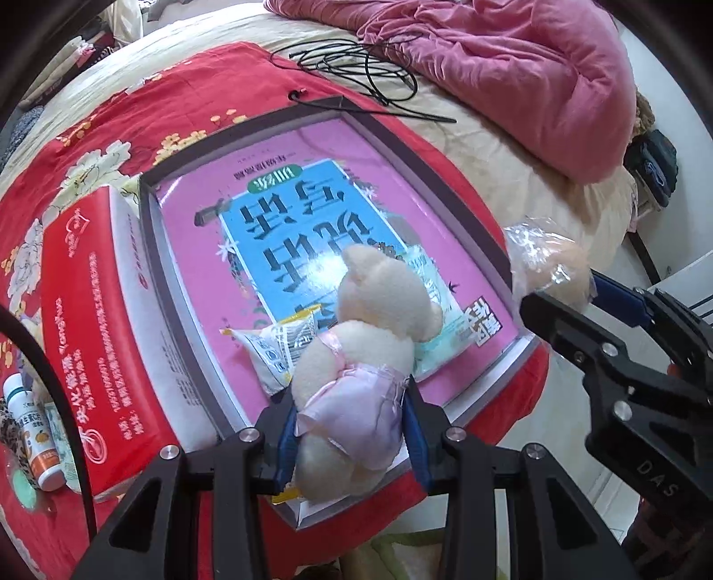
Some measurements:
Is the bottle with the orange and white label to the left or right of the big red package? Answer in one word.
Left

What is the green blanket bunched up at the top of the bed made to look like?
The blanket bunched up at the top of the bed is pink, not green, and it just looks like a plain quilted cover.

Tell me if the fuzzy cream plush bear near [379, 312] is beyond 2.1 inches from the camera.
yes

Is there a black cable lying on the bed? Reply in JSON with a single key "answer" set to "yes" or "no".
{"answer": "yes"}

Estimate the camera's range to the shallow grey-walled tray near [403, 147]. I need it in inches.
8 inches

